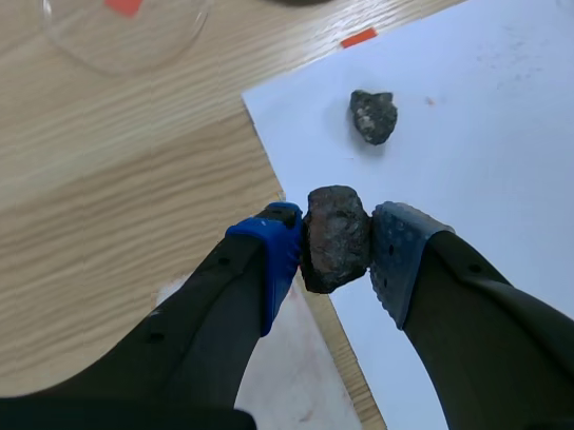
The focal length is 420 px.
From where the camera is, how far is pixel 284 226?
12.1 cm

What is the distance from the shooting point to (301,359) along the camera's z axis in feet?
0.614

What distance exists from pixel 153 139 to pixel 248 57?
0.065m

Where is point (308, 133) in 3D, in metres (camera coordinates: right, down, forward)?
(0.011, -0.041, 0.210)

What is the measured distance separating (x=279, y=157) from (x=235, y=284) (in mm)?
122

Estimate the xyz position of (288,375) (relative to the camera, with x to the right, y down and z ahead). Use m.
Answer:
(0.001, 0.072, 0.185)

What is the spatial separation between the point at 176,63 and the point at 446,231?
167 mm

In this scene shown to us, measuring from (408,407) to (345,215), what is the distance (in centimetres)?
11.5

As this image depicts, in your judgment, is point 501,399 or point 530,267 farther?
point 530,267

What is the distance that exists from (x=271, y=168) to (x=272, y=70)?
5.2 centimetres

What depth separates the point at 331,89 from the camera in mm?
213

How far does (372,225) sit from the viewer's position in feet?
0.441

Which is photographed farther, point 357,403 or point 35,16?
point 35,16

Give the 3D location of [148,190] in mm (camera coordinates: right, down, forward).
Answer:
(-69, -12, 206)

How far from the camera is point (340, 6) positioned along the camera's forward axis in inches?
8.68

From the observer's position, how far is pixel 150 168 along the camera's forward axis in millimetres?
208

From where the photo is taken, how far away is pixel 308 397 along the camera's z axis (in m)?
0.183

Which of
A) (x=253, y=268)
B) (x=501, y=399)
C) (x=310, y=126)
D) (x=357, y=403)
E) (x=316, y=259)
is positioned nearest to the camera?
(x=501, y=399)

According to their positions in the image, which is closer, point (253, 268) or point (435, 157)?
point (253, 268)

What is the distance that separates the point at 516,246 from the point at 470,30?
11.6cm

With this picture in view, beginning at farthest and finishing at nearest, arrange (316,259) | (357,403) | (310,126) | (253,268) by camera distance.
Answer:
(310,126) → (357,403) → (316,259) → (253,268)

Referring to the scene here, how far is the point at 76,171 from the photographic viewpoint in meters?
0.207

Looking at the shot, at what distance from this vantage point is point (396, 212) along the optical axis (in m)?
0.124
